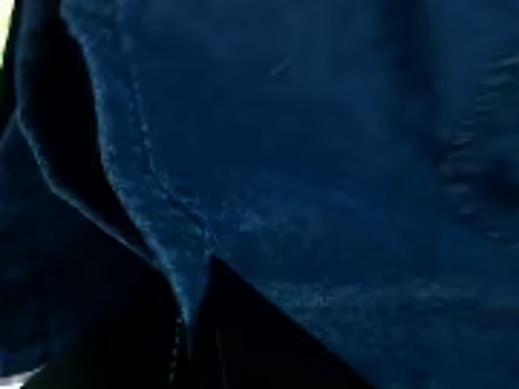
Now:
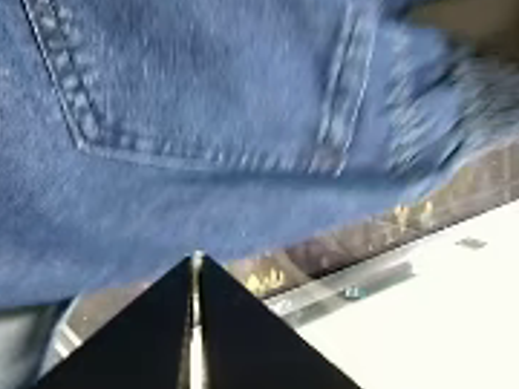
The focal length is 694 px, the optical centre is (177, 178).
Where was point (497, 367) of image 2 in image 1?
out of view
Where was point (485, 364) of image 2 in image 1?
out of view
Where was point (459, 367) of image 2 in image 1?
out of view
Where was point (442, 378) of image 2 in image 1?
out of view
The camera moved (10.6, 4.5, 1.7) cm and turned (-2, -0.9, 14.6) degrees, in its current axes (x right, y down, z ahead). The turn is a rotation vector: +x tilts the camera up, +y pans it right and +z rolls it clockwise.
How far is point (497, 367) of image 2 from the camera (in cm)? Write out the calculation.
In image 1: out of view, so can't triangulate
Depth ≈ 47.9 cm
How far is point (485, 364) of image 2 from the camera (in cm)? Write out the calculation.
In image 1: out of view, so can't triangulate
Depth ≈ 47.4 cm
